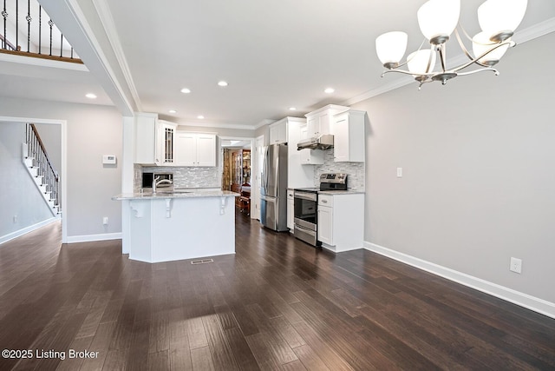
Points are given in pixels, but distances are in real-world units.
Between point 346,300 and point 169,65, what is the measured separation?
3.21 meters

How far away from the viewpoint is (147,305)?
231cm

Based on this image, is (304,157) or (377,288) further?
(304,157)

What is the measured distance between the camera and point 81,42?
189 centimetres

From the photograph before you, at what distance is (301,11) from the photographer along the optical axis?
2125mm

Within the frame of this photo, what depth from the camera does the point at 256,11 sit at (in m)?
2.13

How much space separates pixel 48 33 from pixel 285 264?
466cm

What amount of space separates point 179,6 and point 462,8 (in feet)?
7.29

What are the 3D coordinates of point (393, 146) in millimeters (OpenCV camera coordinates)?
(1632, -550, 3727)

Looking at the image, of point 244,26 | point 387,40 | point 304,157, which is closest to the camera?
point 387,40

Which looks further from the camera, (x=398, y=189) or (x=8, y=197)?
(x=8, y=197)

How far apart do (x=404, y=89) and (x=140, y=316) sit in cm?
392

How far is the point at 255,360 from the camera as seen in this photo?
1.63 metres

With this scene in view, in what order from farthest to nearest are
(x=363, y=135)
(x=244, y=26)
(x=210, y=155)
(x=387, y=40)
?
1. (x=210, y=155)
2. (x=363, y=135)
3. (x=244, y=26)
4. (x=387, y=40)

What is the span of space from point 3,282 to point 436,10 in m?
4.39

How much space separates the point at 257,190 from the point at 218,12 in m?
5.03

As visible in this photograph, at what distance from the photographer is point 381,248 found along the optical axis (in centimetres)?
389

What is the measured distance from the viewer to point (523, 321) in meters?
2.10

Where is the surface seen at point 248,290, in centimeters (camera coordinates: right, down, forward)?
(-29, 104, 261)

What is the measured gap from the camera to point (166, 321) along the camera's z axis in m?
2.05

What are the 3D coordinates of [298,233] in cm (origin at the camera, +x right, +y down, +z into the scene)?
(38, 86, 477)

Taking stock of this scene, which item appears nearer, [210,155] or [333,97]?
[333,97]

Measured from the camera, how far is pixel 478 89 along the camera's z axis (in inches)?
108
